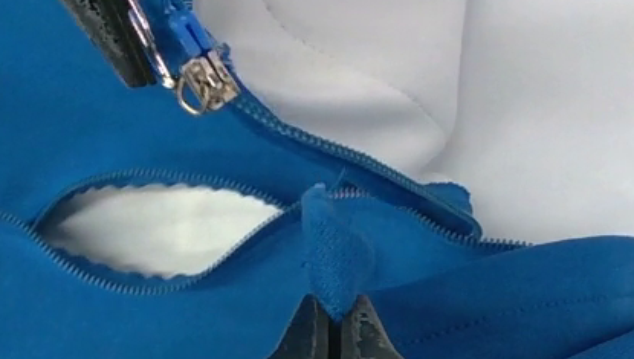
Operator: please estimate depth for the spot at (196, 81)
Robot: About 14.4 cm.
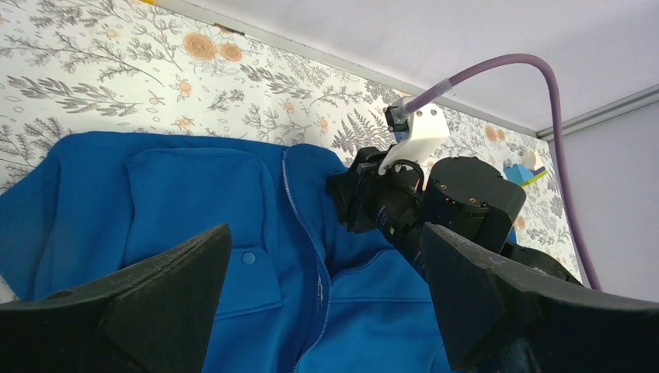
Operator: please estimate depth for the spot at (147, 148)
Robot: About 35.2 cm.
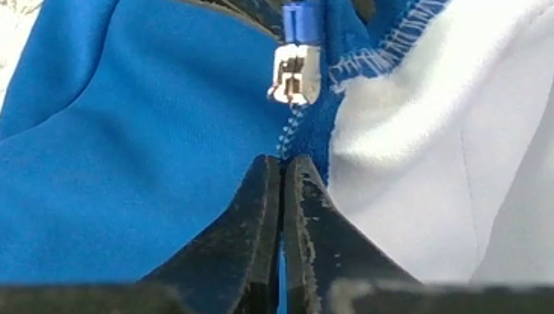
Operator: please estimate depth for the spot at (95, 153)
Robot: About 32.8 cm.
